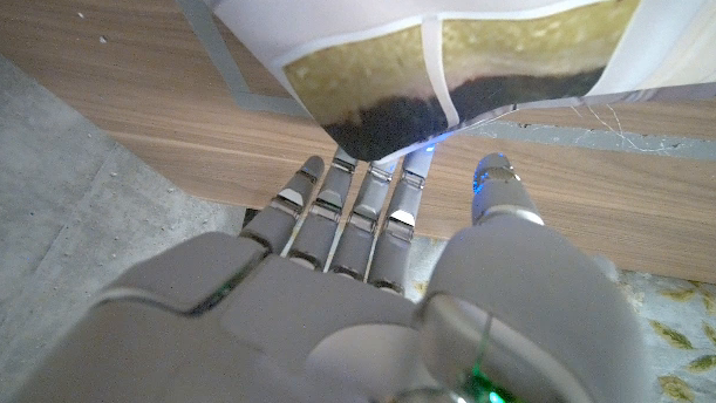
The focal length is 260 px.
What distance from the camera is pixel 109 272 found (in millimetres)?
363

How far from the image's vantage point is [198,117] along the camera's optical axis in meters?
0.269

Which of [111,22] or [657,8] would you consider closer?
[657,8]

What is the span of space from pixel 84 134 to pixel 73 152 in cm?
2.4

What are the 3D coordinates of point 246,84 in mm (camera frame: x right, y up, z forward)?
(-88, 85, 215)

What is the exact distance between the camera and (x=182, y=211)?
472 millimetres

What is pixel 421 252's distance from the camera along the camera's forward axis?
439 mm

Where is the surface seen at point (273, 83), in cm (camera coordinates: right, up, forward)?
(-6.5, 8.4, 20.8)

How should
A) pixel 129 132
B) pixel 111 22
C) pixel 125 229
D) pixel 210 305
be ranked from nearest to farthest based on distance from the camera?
pixel 210 305, pixel 111 22, pixel 129 132, pixel 125 229

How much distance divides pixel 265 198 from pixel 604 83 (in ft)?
1.300

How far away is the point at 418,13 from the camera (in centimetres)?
12.2

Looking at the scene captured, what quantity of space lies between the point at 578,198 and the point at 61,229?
1.856ft

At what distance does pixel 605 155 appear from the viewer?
203mm

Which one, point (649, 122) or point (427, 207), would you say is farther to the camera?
point (427, 207)

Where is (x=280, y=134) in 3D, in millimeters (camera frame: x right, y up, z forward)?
(-76, 61, 265)

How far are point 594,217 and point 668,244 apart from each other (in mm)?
119

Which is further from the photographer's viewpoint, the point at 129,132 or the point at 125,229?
the point at 125,229

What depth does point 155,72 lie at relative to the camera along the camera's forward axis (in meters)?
0.227

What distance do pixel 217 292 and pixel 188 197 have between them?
49.8 centimetres

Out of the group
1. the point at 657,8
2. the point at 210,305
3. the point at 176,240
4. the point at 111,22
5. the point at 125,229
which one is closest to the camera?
the point at 210,305

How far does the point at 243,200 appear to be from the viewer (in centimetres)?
44.3

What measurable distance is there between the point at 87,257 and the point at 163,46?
0.956 feet

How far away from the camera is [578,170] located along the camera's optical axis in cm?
22.4
